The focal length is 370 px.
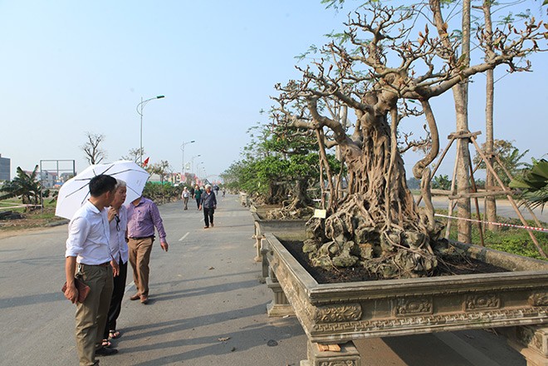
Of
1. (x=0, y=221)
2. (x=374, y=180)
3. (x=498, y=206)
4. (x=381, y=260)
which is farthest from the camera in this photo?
(x=498, y=206)

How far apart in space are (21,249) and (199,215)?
1018 cm

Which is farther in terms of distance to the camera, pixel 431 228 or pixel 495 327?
pixel 431 228

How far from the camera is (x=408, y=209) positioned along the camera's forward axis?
4105 millimetres

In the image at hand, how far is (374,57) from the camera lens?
12.9 ft

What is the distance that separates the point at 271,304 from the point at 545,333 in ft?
9.45

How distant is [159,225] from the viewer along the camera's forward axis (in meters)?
5.05

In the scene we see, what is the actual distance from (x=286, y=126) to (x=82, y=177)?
257cm

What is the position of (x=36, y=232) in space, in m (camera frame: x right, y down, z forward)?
(-8.24, 1.72, 12.69)

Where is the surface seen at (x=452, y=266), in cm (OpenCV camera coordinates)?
(170, 79, 347)

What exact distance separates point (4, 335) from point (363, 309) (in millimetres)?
3897

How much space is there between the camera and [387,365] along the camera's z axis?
127 inches

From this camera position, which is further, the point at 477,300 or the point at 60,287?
the point at 60,287

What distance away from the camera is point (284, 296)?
452 centimetres

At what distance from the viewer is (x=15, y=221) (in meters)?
15.8

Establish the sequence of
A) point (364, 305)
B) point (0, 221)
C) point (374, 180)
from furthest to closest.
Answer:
point (0, 221), point (374, 180), point (364, 305)

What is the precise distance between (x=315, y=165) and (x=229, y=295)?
411 centimetres

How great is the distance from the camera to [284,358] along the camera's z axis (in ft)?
11.3

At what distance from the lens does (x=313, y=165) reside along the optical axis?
8.55m

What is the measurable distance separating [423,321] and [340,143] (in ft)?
8.47

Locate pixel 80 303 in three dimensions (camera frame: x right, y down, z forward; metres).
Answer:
(-1.57, 0.97, 2.96)

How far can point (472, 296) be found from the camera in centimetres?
255

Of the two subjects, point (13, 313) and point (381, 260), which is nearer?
point (381, 260)
